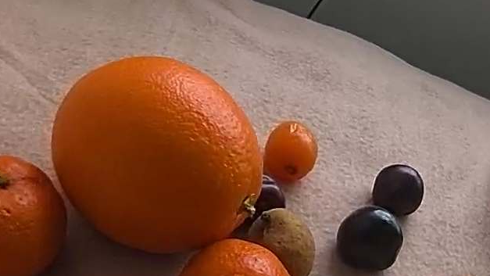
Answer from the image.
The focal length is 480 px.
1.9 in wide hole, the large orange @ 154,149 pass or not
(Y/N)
N

